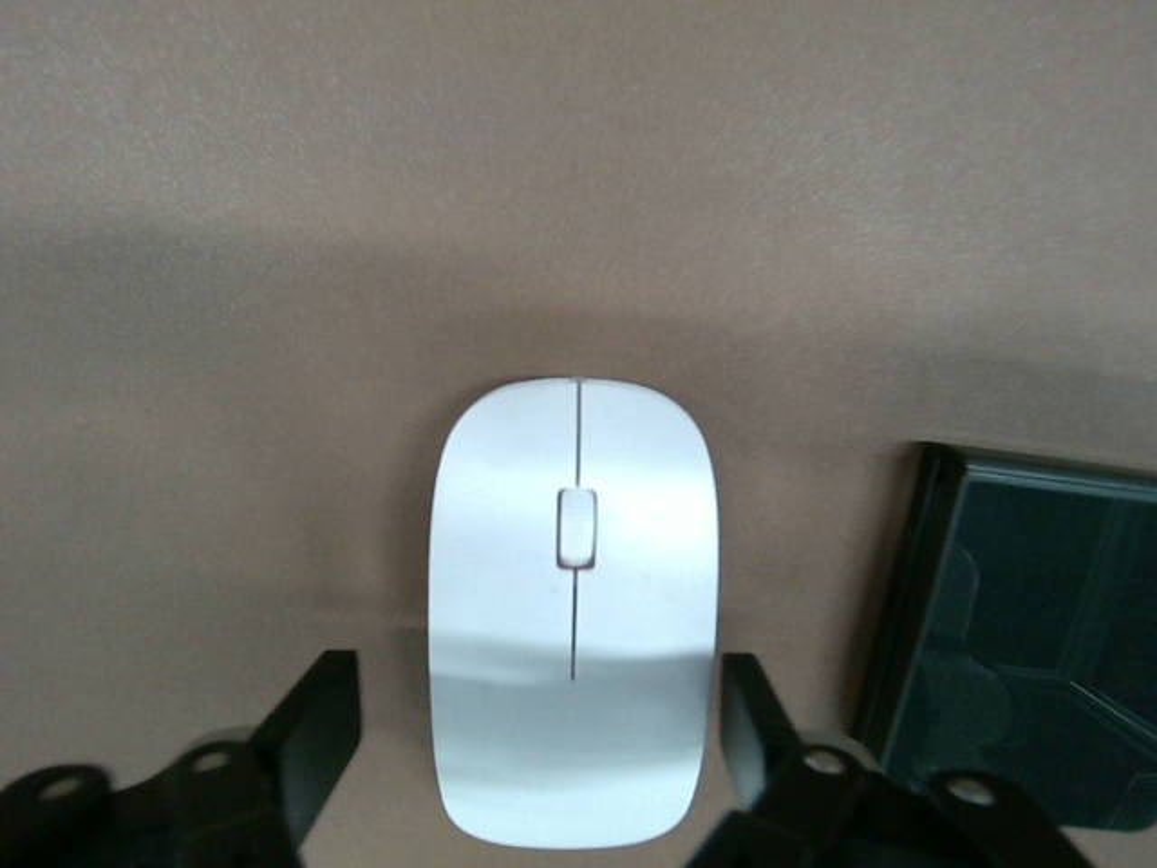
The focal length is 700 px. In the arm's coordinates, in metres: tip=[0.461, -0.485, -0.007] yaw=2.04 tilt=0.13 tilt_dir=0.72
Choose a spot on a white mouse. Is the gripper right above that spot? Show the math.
White mouse: pixel (575, 617)
Going straight down, the gripper lands at: (540, 706)
Error right in the picture ≈ 0.009 m
Error up in the picture ≈ 0.036 m
Picture right, in the arm's axes = (cos(yaw), sin(yaw)) = (cos(2.04), sin(2.04)) = (-0.452, 0.892)
Picture up, in the arm's axes = (-sin(yaw), cos(yaw)) = (-0.892, -0.452)
Move = error right * picture right + error up * picture up = 0.009 * (-0.452, 0.892) + 0.036 * (-0.892, -0.452) = (-0.036, -0.008) m
Goal = tip + move = (0.461, -0.485) + (-0.036, -0.008) = (0.425, -0.493) m
Length of the move = sqrt((-0.036)^2 + (-0.008)^2) = 0.037 m
Lined up (within 0.02 m)? 0.037 >= 0.02, so no
